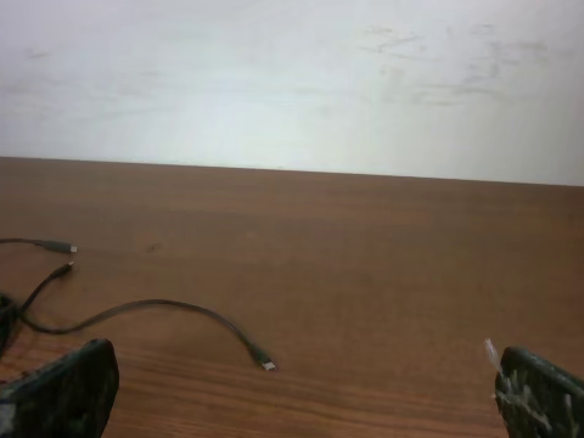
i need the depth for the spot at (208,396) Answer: 0.284 m
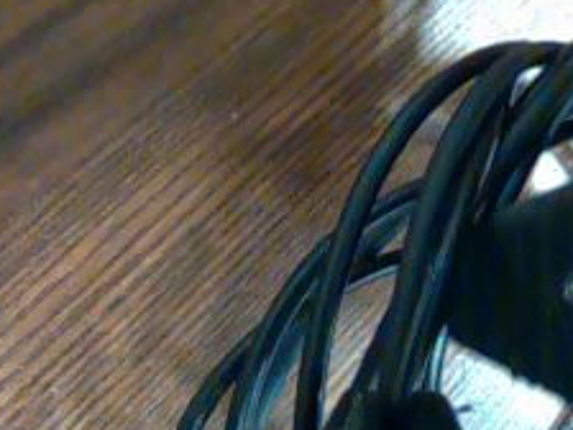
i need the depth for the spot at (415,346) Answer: 0.103 m
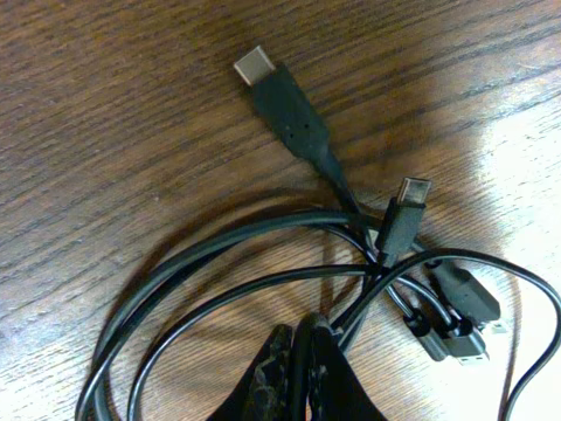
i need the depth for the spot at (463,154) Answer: 0.124 m
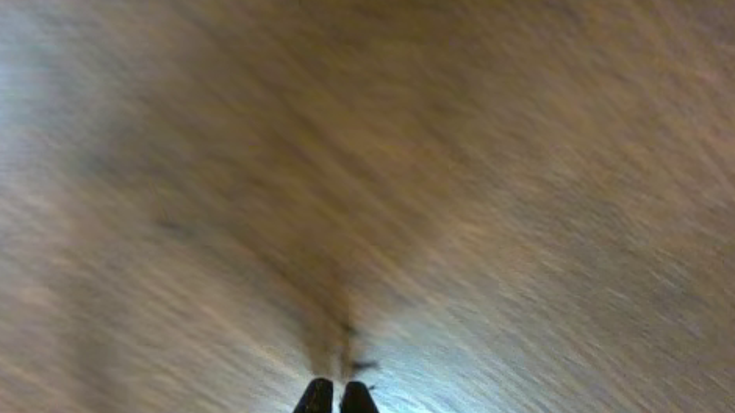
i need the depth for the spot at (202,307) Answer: 0.097 m
